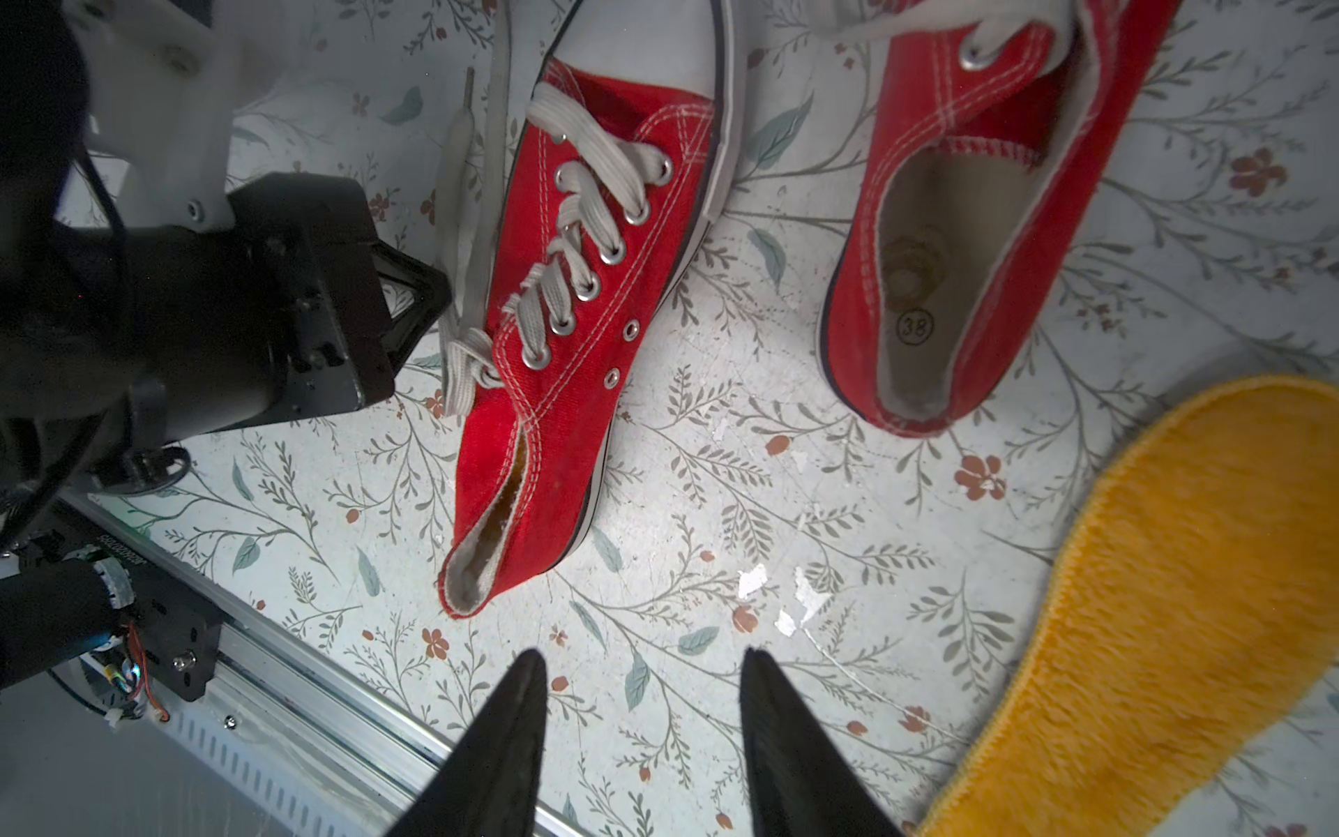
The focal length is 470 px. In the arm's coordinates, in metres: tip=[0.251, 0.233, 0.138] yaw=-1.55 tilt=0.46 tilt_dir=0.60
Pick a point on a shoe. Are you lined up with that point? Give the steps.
Shoe: at (630, 134)
Going straight down, the gripper lands at: (725, 505)
Offset right in the picture ≈ -0.030 m
Offset up in the picture ≈ 0.136 m
Picture right, in the arm's axes = (cos(yaw), sin(yaw)) = (cos(-1.55), sin(-1.55)) = (0.021, -1.000)
Picture up, in the arm's axes = (-sin(yaw), cos(yaw)) = (1.000, 0.021)
Move = offset right · picture right + offset up · picture up = -0.030 · (0.021, -1.000) + 0.136 · (1.000, 0.021) = (0.135, 0.033) m
Target = tip + move = (0.251, 0.233) + (0.135, 0.033) = (0.386, 0.266) m
Distance to move = √(0.135² + 0.033²) = 0.139 m
Lined up (within 0.02 m)? 0.139 ≥ 0.02, so no
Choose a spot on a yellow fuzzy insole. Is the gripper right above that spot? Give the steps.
Yellow fuzzy insole: at (1188, 629)
Going straight down, the gripper lands at: (725, 505)
Offset right in the picture ≈ 0.166 m
Offset up in the picture ≈ -0.025 m
Picture right, in the arm's axes = (cos(yaw), sin(yaw)) = (cos(-1.55), sin(-1.55)) = (0.021, -1.000)
Picture up, in the arm's axes = (-sin(yaw), cos(yaw)) = (1.000, 0.021)
Move = offset right · picture right + offset up · picture up = 0.166 · (0.021, -1.000) + (-0.025) · (1.000, 0.021) = (-0.022, -0.167) m
Target = tip + move = (0.251, 0.233) + (-0.022, -0.167) = (0.229, 0.066) m
Distance to move = √((-0.022)² + (-0.167)²) = 0.168 m
Lined up (within 0.02 m)? 0.168 ≥ 0.02, so no
